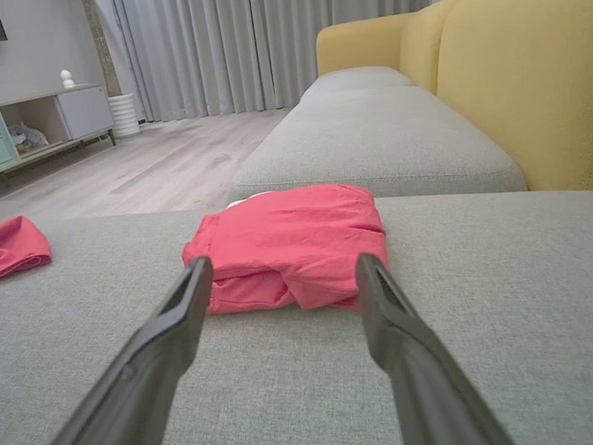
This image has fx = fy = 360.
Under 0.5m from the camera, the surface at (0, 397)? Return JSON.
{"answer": true}
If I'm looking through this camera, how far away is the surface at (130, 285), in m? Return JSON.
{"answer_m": 0.31}
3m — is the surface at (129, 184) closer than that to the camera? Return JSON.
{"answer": true}
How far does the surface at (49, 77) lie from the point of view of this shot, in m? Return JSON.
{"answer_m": 2.73}
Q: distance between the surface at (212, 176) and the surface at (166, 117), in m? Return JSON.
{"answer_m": 2.45}
